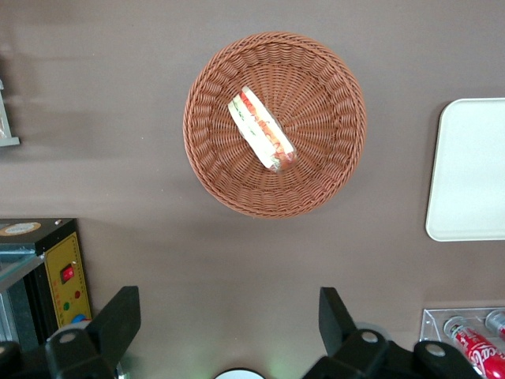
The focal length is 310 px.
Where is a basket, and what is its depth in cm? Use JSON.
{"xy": [331, 102], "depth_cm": 51.7}
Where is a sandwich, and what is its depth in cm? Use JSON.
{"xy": [261, 130], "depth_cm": 44.8}
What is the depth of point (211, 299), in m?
0.634
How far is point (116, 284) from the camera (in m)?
0.623
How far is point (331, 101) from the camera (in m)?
0.517
